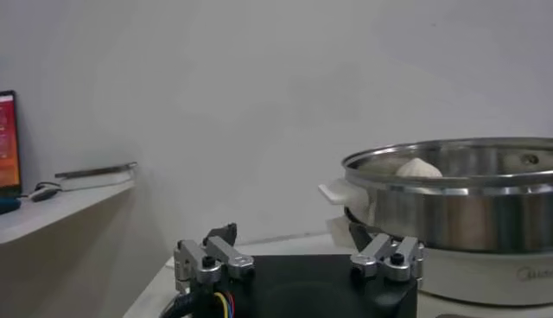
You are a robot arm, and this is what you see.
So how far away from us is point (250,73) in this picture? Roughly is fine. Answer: 66 centimetres
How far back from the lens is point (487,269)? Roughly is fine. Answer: 26 centimetres
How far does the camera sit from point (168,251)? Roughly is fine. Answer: 73 centimetres
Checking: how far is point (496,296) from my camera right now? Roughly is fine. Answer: 27 centimetres
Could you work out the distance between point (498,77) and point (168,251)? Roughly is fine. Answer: 91 centimetres
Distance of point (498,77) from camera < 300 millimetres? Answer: no
